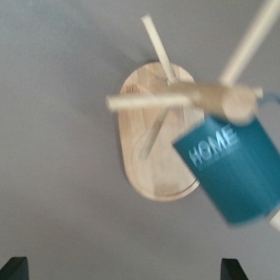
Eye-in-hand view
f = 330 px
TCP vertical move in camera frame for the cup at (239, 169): Up
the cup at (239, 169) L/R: Right
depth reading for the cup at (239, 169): 27 centimetres
